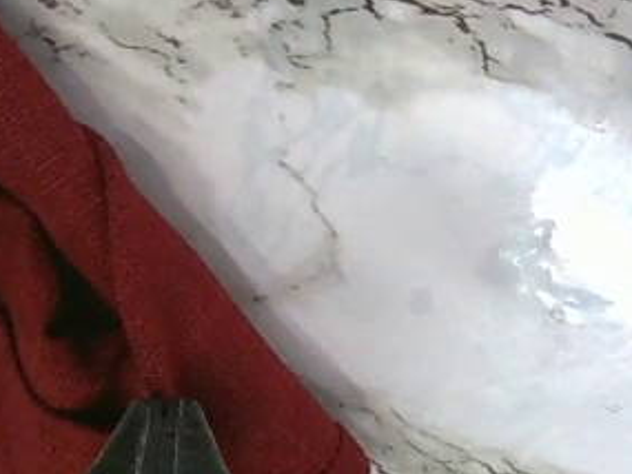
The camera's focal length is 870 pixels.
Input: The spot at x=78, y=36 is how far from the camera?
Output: 14.2 cm.
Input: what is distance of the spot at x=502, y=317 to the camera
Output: 15.3 cm.
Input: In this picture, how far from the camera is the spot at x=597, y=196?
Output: 14.0 cm.
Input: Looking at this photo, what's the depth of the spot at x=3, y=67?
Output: 13.6 cm.
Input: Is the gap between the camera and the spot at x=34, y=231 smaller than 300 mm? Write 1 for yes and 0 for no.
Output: 1
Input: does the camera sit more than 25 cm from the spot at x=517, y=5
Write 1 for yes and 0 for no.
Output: 0
